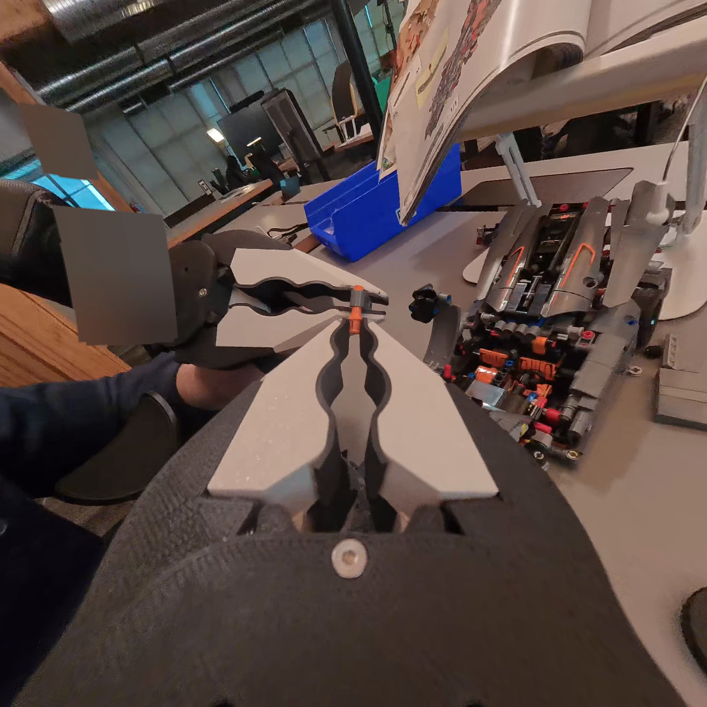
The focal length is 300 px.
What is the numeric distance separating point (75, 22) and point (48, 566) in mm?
4958

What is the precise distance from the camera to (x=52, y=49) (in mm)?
3387

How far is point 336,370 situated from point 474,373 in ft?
0.622

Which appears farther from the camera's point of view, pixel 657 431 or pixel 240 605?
pixel 657 431

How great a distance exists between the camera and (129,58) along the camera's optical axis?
3.963 m

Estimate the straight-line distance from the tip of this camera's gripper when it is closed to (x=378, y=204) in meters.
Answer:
0.466

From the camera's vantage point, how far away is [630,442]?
19.3 centimetres

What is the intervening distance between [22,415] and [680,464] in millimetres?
514

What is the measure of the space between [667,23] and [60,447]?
555 millimetres

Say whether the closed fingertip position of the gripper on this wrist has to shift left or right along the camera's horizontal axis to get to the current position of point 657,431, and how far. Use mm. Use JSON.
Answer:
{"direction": "right", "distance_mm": 195}

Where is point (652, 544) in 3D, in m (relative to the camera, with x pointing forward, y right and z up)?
(0.158, 0.159, -0.102)

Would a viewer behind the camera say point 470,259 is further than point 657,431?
Yes

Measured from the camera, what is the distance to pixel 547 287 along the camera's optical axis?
216mm

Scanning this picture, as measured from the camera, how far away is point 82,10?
282.8 centimetres

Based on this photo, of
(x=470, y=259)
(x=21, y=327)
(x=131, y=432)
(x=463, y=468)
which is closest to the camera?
(x=463, y=468)

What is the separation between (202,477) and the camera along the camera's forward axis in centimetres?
6.6

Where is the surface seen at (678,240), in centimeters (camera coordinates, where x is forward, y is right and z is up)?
(28.0, 30.6, 10.7)

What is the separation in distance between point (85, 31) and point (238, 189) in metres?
2.880

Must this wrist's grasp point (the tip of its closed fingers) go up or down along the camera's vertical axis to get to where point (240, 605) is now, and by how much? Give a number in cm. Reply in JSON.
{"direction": "down", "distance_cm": 5.2}

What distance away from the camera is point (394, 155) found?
0.397 metres

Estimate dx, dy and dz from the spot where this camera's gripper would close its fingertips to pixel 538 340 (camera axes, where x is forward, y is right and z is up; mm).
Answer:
(61, 132, -5)

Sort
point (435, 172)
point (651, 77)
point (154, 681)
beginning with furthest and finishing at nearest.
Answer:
point (435, 172), point (651, 77), point (154, 681)

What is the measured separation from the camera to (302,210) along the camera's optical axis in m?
1.033

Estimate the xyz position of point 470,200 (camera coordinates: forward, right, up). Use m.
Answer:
(0.564, 0.222, 0.292)

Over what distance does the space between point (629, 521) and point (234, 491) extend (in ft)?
0.719

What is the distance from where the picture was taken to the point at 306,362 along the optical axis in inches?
4.07

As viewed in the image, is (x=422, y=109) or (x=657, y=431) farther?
(x=422, y=109)
